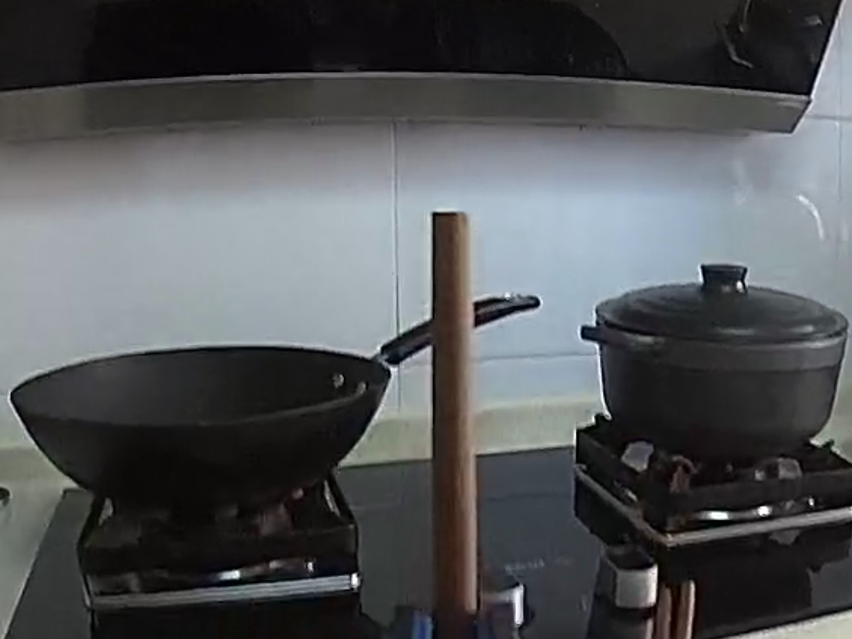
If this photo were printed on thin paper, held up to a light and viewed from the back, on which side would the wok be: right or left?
right
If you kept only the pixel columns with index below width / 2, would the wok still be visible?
yes
